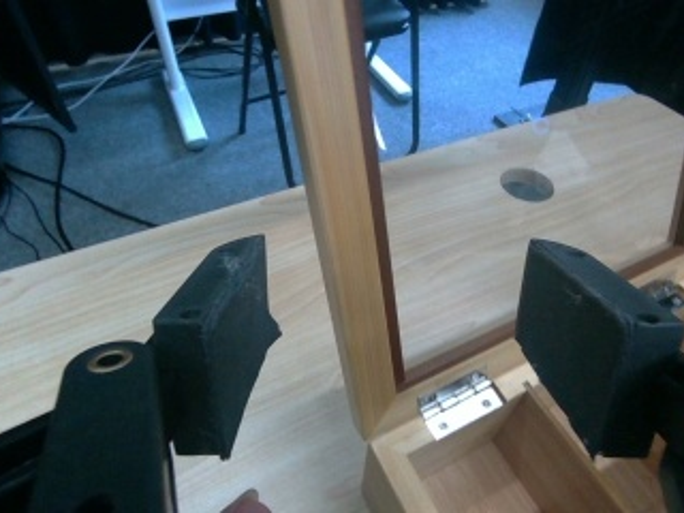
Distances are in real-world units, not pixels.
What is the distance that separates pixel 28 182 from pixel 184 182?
1.462 ft

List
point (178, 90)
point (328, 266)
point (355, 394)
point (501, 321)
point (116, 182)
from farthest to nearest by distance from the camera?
point (178, 90)
point (116, 182)
point (501, 321)
point (355, 394)
point (328, 266)

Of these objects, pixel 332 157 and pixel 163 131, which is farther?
pixel 163 131

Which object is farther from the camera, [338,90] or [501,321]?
[501,321]

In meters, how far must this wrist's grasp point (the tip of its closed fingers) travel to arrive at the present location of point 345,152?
0.053

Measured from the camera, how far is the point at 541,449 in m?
0.222

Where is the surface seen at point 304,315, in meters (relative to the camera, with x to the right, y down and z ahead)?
(-0.026, 0.042, 0.332)

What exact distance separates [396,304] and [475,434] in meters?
0.097

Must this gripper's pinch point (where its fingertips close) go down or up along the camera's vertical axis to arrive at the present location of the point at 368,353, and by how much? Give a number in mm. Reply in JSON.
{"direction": "down", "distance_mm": 31}

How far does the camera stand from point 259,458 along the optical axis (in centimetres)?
26.6

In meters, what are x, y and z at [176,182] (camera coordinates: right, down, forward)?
(-0.476, -0.212, 1.346)

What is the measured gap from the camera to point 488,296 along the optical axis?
0.209 meters

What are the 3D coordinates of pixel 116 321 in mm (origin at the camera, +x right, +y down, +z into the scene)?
(-158, 46, 327)

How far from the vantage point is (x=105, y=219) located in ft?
4.108

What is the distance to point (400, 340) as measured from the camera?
7.61 inches

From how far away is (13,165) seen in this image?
1391 mm

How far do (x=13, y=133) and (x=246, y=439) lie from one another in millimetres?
1655

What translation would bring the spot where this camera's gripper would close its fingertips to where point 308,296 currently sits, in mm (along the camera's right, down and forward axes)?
(-36, 22, 230)

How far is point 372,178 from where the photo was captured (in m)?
0.153

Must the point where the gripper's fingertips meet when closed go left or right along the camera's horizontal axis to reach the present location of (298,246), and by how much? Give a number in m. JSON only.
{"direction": "left", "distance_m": 0.047}

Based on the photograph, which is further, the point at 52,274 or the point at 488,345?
the point at 52,274

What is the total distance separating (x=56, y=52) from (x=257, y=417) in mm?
1950

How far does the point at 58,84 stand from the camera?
1672 millimetres

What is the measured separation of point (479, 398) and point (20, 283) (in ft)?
1.101

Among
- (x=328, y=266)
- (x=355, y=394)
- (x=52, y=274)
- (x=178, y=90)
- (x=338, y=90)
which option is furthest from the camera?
(x=178, y=90)

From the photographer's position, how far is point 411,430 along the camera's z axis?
0.667 ft

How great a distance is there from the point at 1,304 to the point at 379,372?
299 millimetres
